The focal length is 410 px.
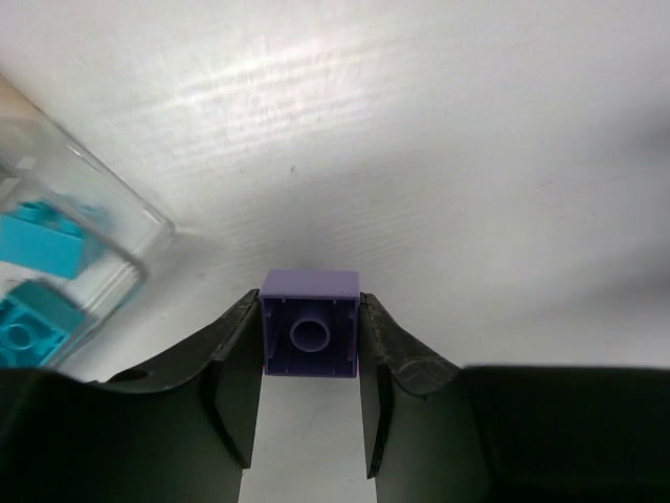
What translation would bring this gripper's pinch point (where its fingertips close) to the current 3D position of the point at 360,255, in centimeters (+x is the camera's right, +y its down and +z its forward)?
(2.3, -1.7, 6.3)

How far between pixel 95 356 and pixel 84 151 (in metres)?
0.11

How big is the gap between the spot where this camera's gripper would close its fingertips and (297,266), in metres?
0.06

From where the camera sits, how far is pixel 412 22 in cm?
18.6

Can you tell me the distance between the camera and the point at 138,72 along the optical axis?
183 millimetres

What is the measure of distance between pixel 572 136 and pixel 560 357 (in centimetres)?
12.5

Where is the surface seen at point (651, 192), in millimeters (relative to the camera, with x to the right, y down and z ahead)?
(173, -34, 217)

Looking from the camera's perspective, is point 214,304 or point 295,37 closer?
point 295,37

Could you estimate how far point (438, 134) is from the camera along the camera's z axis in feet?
0.66

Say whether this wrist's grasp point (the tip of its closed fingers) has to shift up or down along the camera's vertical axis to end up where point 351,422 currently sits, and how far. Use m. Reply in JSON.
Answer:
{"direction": "down", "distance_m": 0.081}

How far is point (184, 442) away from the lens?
6.4 cm

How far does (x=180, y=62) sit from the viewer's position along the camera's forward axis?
0.601 ft

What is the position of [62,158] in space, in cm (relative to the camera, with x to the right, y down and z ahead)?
(-12.2, -4.5, 18.8)

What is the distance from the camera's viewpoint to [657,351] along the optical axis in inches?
9.56

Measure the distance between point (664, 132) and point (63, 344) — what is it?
1.026ft

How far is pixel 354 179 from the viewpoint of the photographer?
7.98 inches

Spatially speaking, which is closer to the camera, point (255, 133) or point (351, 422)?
point (255, 133)

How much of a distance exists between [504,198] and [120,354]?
217 millimetres

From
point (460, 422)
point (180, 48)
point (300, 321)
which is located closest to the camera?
point (460, 422)

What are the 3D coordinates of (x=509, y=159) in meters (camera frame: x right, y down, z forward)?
(0.092, -0.048, 0.206)

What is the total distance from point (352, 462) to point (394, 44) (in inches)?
9.05

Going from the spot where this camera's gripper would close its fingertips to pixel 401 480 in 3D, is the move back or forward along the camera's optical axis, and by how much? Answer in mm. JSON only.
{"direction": "back", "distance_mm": 79}

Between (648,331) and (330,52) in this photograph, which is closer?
(330,52)

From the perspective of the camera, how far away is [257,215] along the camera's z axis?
20.3 centimetres

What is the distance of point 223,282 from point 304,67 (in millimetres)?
111

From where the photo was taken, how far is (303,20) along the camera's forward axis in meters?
0.18

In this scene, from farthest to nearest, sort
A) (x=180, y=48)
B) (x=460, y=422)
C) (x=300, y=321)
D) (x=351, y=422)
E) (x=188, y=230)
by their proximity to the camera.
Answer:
(x=351, y=422) → (x=188, y=230) → (x=180, y=48) → (x=300, y=321) → (x=460, y=422)
